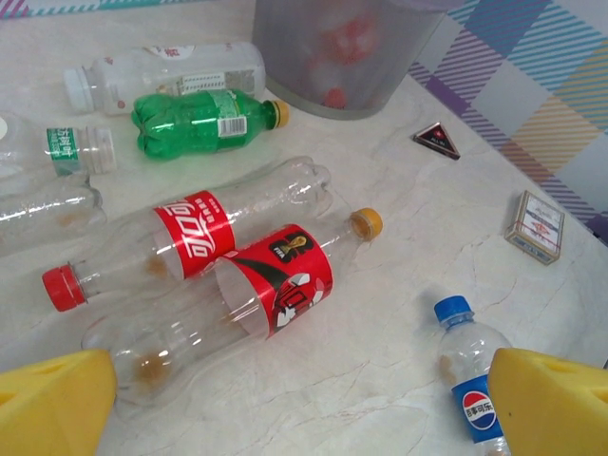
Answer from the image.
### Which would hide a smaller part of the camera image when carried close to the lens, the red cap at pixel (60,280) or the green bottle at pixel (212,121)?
The red cap

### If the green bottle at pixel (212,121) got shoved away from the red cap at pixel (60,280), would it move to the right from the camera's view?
Yes

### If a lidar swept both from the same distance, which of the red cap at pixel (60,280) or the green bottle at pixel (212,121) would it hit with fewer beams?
The red cap

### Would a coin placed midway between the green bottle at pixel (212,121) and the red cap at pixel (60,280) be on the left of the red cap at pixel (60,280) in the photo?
No

